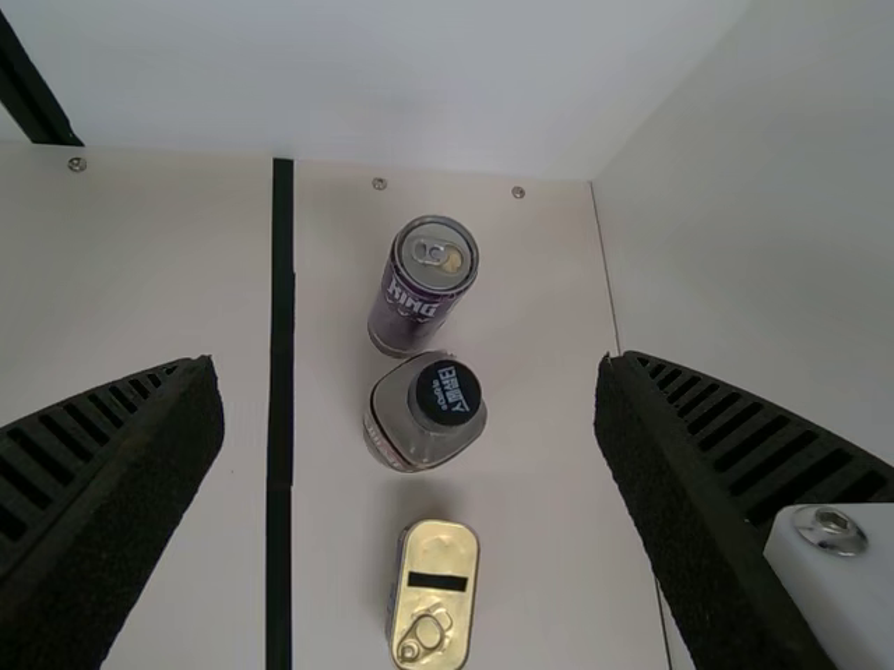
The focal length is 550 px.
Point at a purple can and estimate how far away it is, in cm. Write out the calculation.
Pixel: (433, 258)
Edge pixels: (383, 275), (458, 299)
Apparent size = sqrt((458 - 383)**2 + (299 - 275)**2) = 79 px
Actual size ~ 5.3 cm
Distance = focal length * actual size / apparent size = 550 * 5.3 / 79 = 36.9 cm
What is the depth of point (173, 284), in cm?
45.0
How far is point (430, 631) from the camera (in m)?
0.376
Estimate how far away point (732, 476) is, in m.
0.076
